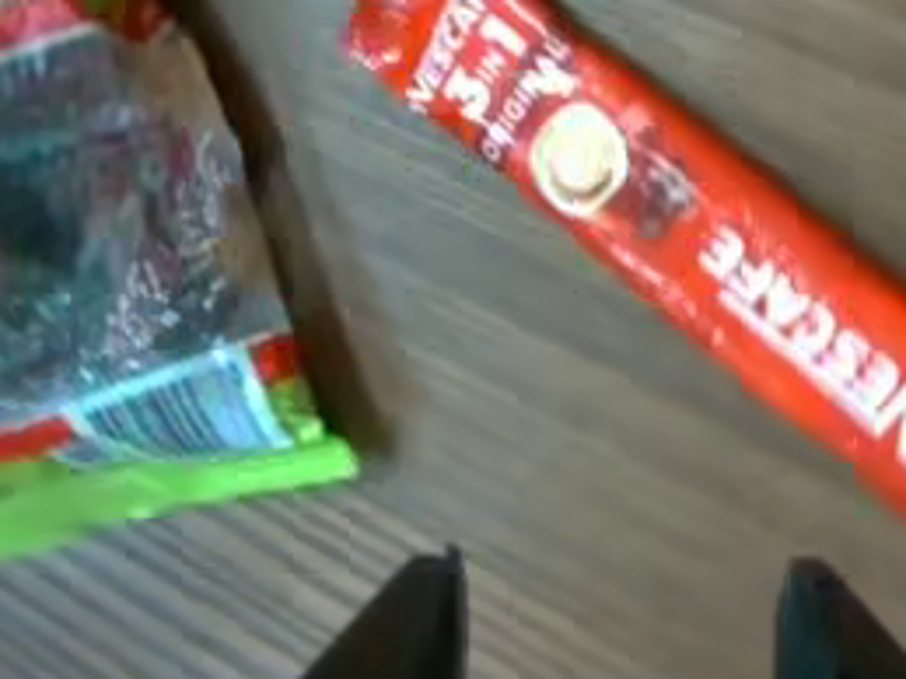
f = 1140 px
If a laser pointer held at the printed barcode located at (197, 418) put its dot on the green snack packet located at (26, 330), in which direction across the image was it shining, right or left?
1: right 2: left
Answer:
2
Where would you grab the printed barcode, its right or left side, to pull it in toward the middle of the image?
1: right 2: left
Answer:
1
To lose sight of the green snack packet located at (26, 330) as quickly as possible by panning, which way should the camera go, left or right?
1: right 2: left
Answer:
1
